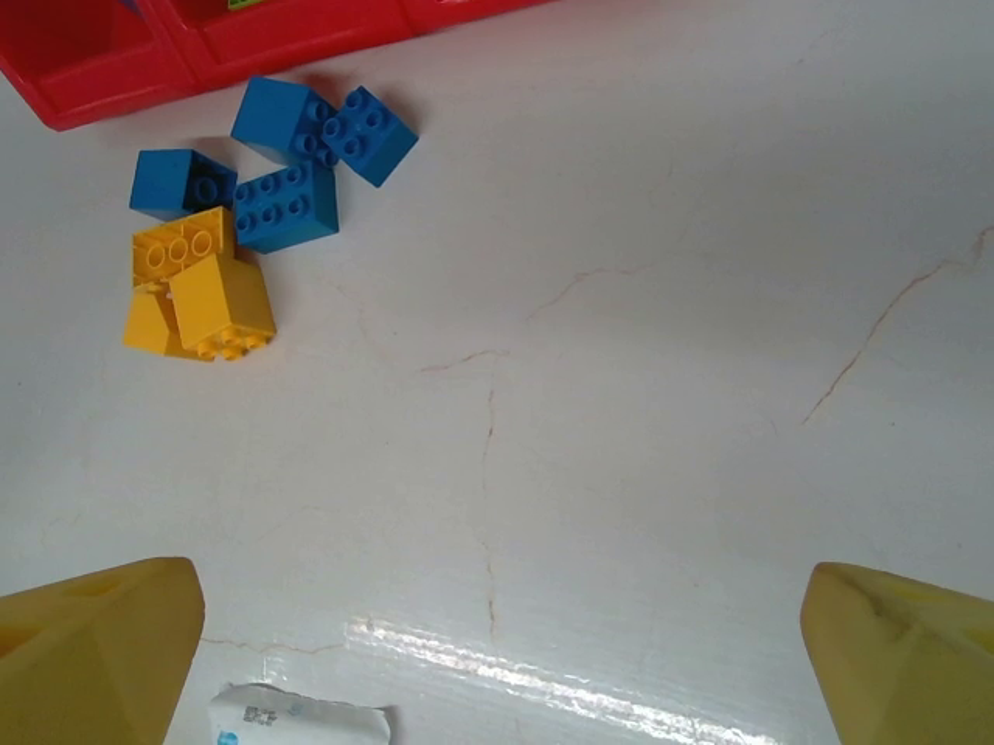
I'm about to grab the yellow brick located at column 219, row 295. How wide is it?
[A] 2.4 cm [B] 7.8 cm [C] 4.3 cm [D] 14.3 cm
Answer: [C] 4.3 cm
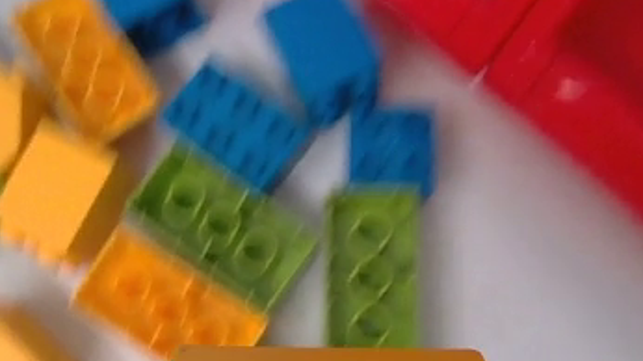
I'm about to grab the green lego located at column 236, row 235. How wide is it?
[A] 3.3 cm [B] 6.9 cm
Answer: [A] 3.3 cm
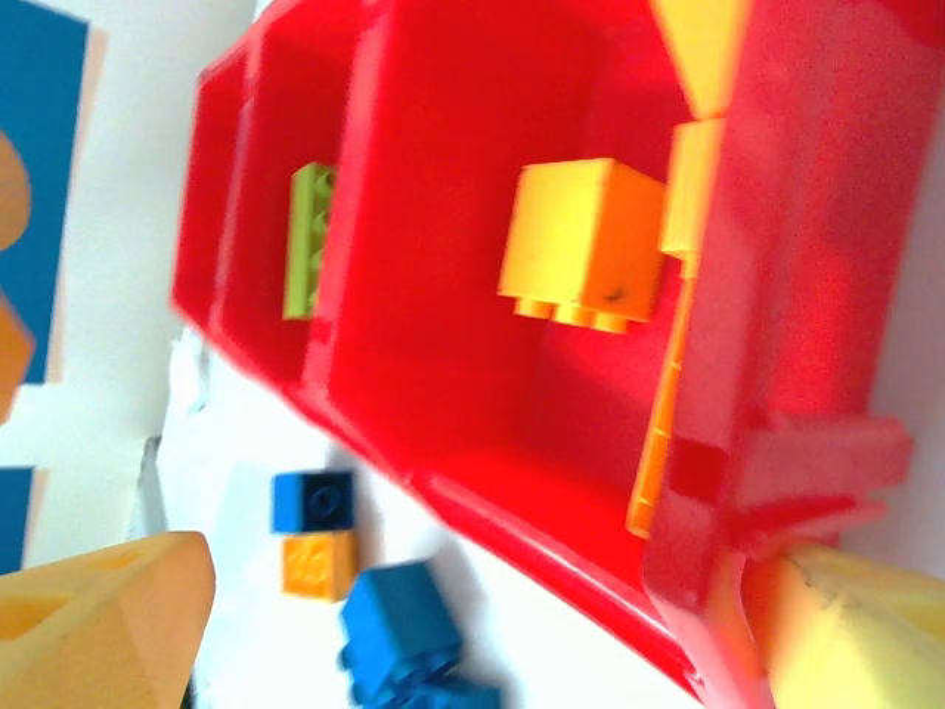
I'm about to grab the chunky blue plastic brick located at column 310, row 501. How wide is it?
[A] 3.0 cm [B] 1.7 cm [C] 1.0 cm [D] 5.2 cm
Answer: [A] 3.0 cm
